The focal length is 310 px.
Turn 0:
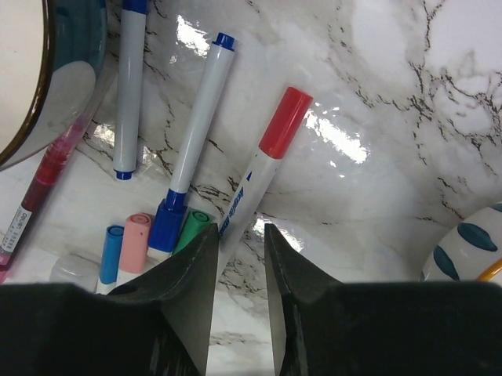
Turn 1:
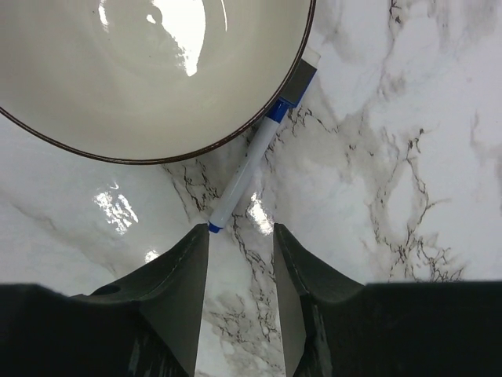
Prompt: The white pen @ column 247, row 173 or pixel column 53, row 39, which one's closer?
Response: Pixel column 53, row 39

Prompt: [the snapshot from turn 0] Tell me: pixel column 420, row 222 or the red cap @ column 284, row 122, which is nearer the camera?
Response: The red cap @ column 284, row 122

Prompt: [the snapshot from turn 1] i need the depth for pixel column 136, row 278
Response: 3.3 inches

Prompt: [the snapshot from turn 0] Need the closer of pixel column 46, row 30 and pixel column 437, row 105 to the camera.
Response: Pixel column 46, row 30

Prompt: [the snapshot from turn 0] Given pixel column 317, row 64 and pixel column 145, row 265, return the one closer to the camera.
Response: Pixel column 317, row 64

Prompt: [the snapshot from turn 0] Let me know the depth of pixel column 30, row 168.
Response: 5.9 inches

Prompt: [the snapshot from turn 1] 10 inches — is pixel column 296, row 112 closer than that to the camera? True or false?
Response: True

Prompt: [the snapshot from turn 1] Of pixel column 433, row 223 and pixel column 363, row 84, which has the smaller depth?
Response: Pixel column 363, row 84

